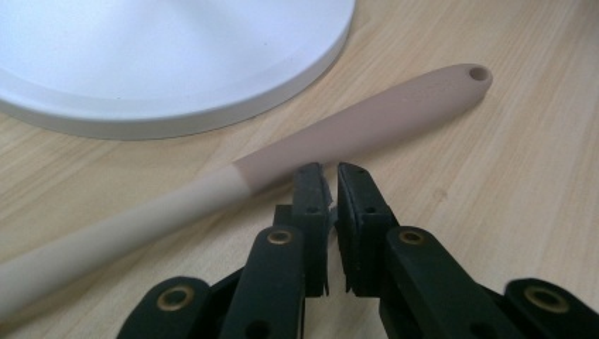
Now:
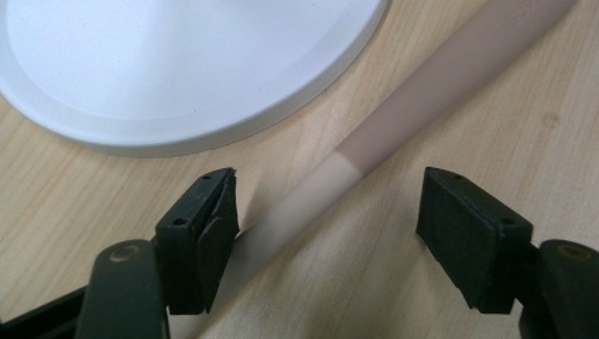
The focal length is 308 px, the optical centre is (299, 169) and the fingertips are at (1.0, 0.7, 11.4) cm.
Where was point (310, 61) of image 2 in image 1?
[242, 86]
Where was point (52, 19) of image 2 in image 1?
out of view
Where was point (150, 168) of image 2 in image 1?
[50, 141]
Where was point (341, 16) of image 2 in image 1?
[284, 59]
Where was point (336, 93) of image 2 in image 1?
[262, 123]
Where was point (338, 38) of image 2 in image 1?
[275, 75]
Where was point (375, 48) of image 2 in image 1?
[309, 95]
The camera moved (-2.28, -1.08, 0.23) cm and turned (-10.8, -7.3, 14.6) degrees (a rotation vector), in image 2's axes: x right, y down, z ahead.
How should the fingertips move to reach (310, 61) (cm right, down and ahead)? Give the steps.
Same point in image 1: (242, 86)
Lens distortion: small
Without the rotation = (242, 86) rotated by (10.8, 7.3, -14.6) degrees = (252, 36)
Disparity in x = 252 - 310 = -58 px
Pixels from centre = 252 - 299 = -47 px
Depth = (focal length * move right - pixels from centre * move ahead) / disparity = (308 * (-2.28) - (-47) * 0.23) / (-58) = (-702.24 - (-10.81)) / (-58) = -691.43 / (-58) = 11.9 cm
Right of the camera = (x - centre x) * depth / focal length = (310 - 299) * 11.9 / 308 = 0.4 cm
Down from the camera = (y - centre y) * depth / focal length = (61 - 169) * 11.9 / 308 = -4.2 cm
From the fingertips = (right, down, depth) - fingertips = (0.4, -4.2, 11.9) - (1.0, 0.7, 11.4) = (-0.6, -4.9, 0.5) cm
If I closed now, would that point be between the fingertips? no
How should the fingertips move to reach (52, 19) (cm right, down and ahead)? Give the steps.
Same point in image 1: out of view, so can't triangulate
Depth by eye ~ 14.6 cm
Right of the camera = (x - centre x) * depth / focal length = (52 - 299) * 14.6 / 308 = -11.7 cm
Down from the camera = (y - centre y) * depth / focal length = (19 - 169) * 14.6 / 308 = -7.1 cm
From the fingertips = (right, down, depth) - fingertips = (-11.7, -7.1, 14.6) - (1.0, 0.7, 11.4) = (-12.7, -7.8, 3.2) cm
If I closed now, would that point be between the fingertips? no
